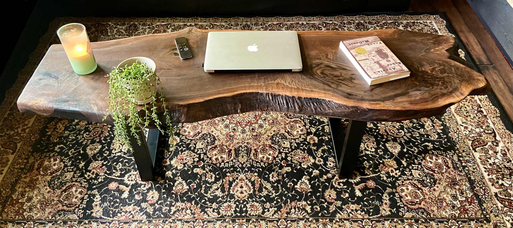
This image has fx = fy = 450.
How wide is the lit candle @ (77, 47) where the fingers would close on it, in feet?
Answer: 0.3ft
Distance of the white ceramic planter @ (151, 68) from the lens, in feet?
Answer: 4.4ft
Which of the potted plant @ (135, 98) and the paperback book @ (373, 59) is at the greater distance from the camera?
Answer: the paperback book
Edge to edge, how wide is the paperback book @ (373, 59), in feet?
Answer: 0.4ft
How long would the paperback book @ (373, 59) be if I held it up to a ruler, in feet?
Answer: 0.8ft
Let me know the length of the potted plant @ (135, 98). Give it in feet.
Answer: 0.8ft
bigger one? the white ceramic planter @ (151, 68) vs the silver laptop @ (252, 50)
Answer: the silver laptop
